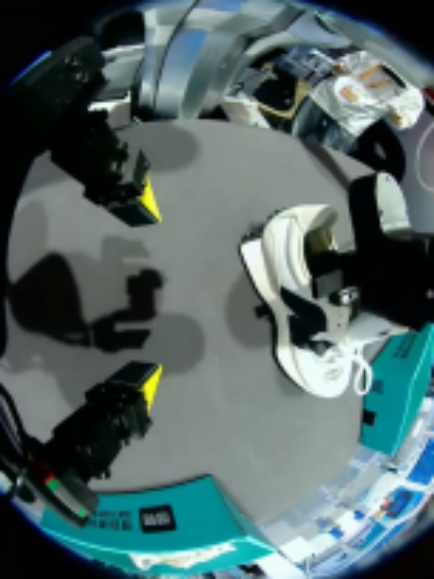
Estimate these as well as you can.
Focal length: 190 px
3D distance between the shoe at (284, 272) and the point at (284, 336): 9.0 cm
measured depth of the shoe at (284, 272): 20.2 cm
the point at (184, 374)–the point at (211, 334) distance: 6.1 cm
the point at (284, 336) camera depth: 24.3 cm
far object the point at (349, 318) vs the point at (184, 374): the point at (184, 374)
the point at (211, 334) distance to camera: 23.5 cm
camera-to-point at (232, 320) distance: 24.6 cm
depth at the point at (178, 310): 22.4 cm
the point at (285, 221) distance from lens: 19.0 cm
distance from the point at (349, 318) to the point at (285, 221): 12.5 cm
